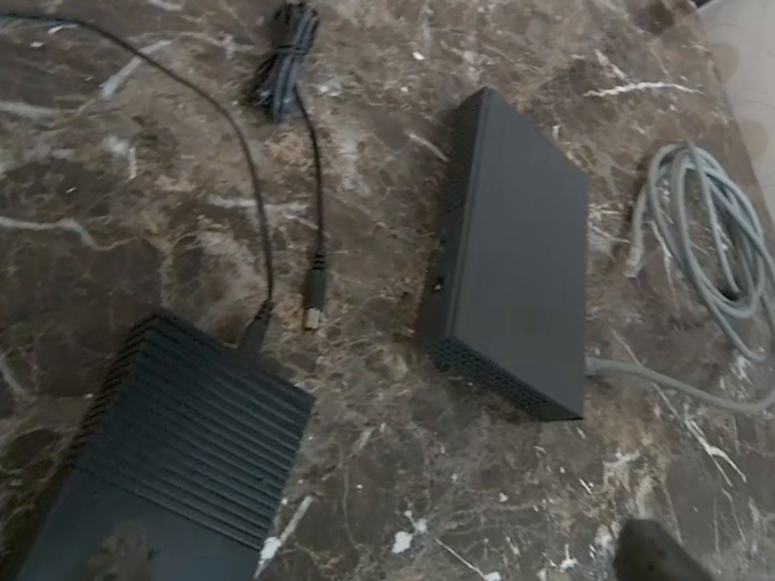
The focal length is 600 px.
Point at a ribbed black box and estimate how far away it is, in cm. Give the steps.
Position in the image: (193, 426)
Endpoints: (61, 486), (253, 575)
Apparent size = √((253 - 61)² + (575 - 486)²) = 212 px
Physical size ≈ 6.5 cm
Depth = focal length · physical size / apparent size = 600 · 6.5 / 212 = 18.4 cm
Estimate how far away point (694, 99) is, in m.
0.657
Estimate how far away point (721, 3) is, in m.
0.819
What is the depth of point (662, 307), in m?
0.464
